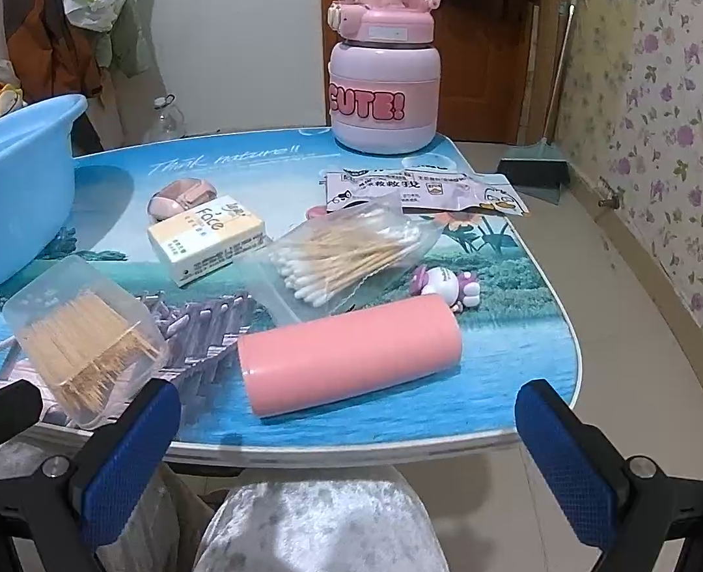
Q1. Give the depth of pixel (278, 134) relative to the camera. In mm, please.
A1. 404

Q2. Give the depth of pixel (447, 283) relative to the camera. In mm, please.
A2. 192

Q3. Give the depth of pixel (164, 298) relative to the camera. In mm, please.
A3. 210

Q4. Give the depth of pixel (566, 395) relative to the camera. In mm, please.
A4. 159

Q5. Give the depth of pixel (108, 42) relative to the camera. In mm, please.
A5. 1021

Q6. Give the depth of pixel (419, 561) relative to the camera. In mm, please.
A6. 155

